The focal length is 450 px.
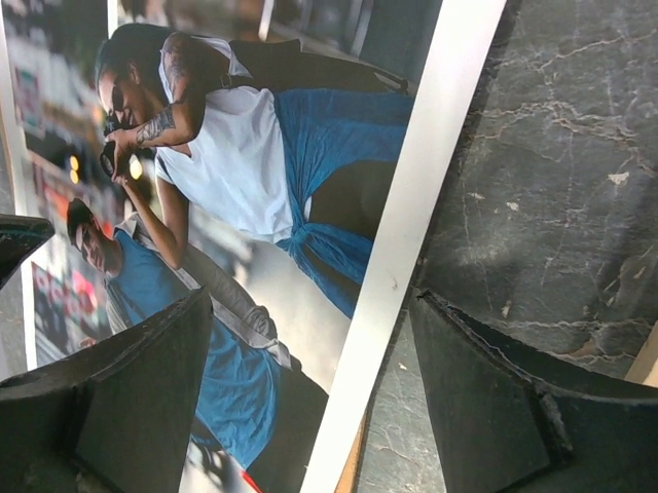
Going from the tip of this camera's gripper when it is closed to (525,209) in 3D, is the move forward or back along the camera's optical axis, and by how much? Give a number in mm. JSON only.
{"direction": "back", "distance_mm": 21}

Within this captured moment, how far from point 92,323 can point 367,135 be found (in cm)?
24.4

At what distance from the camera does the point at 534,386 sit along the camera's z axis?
2.78 inches

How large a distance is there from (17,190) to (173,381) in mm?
282

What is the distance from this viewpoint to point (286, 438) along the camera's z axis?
8.23 inches

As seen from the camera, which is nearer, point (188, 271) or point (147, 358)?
point (147, 358)

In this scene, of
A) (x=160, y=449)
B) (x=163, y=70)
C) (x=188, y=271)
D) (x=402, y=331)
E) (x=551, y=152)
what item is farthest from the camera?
(x=188, y=271)

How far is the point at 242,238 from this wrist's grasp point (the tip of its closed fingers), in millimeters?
57

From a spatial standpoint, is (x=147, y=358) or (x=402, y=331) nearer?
(x=147, y=358)

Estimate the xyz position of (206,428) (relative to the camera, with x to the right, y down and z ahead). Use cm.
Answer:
(-6.9, 10.2, 24.5)

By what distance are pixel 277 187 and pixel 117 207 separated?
11.7 centimetres

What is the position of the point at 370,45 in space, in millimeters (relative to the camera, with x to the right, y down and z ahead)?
(13, -62, 137)

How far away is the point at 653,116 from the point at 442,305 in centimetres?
6.8

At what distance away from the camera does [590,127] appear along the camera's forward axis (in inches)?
4.51

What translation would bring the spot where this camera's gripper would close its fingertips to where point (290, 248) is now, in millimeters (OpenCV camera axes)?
(-9, -17, 29)

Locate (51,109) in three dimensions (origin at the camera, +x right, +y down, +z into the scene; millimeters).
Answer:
(-162, -80, 253)

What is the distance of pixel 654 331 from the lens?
115mm

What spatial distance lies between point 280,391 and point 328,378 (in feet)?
0.103

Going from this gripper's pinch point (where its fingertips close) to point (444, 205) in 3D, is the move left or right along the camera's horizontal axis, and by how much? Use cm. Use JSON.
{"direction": "right", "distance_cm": 4.3}

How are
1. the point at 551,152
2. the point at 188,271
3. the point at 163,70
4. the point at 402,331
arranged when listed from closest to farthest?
the point at 551,152, the point at 402,331, the point at 163,70, the point at 188,271

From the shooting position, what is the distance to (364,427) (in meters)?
0.183

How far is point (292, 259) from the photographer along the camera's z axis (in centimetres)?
17.9

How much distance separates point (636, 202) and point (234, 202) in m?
0.140

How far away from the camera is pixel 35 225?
272 millimetres

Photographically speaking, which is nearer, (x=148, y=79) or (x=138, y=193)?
(x=148, y=79)

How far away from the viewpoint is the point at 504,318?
0.457ft

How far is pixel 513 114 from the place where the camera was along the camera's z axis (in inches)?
4.87
